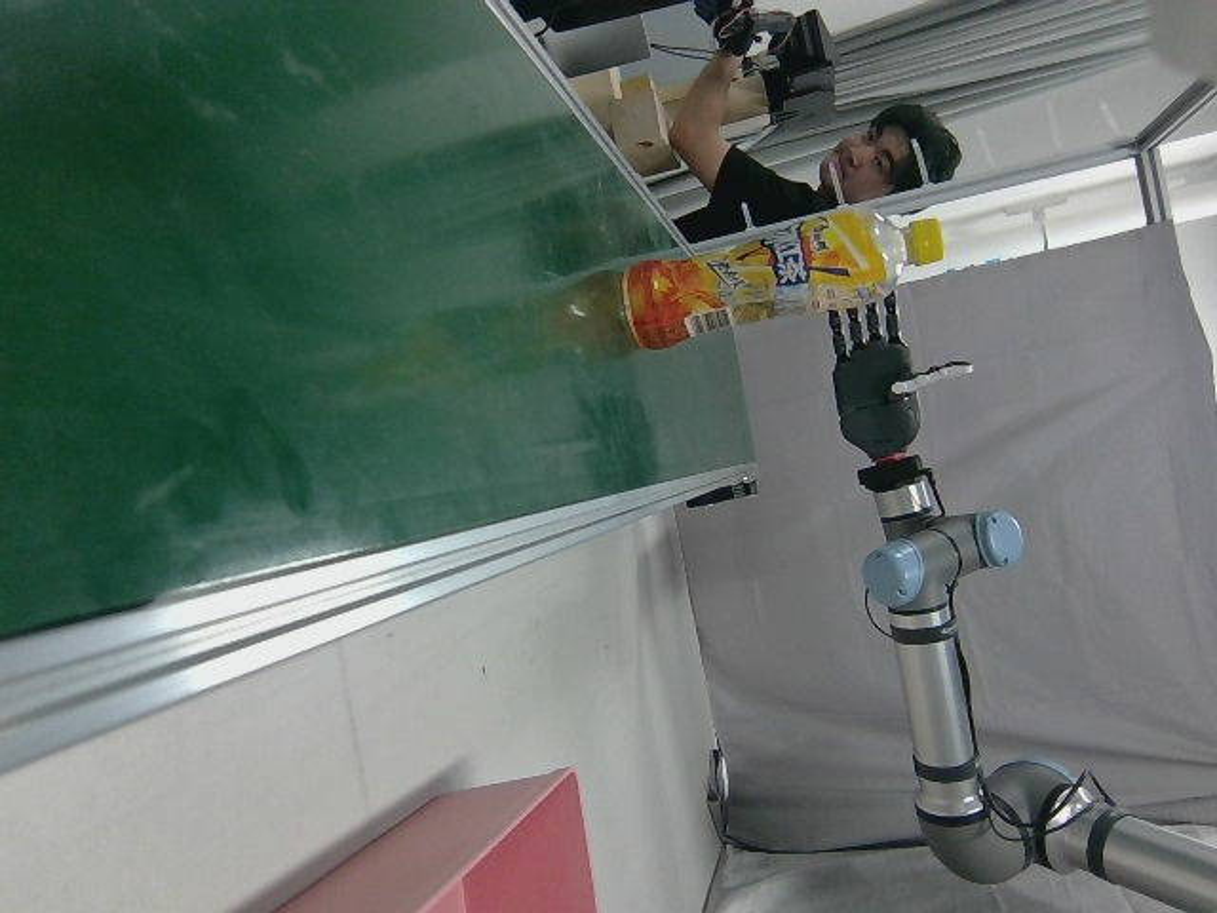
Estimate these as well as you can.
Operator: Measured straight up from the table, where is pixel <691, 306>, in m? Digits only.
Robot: 0.040
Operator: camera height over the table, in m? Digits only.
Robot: 0.119
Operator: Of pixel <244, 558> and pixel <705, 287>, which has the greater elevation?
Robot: pixel <705, 287>
